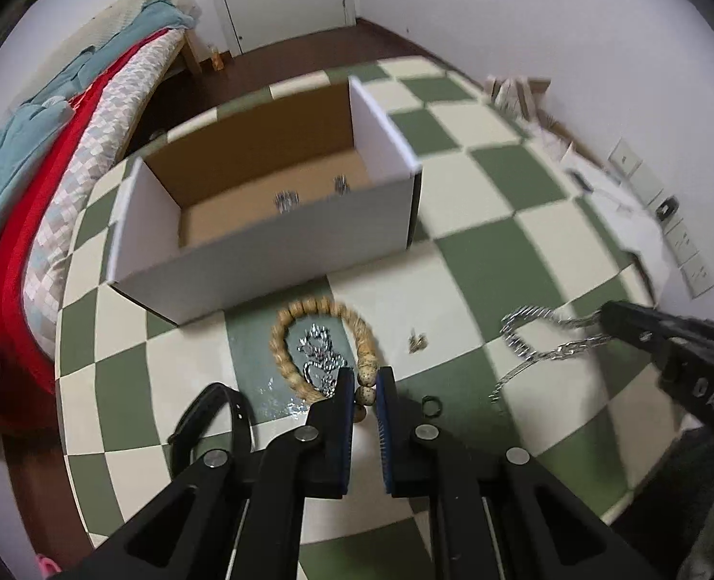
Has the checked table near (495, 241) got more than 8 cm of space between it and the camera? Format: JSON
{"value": true}
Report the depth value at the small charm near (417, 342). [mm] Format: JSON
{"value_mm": 162}
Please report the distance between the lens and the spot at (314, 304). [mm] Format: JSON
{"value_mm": 173}
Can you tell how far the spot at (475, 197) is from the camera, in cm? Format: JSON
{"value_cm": 20.6}
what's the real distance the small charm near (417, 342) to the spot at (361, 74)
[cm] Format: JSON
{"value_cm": 33.8}
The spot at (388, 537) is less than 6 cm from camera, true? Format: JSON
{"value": false}
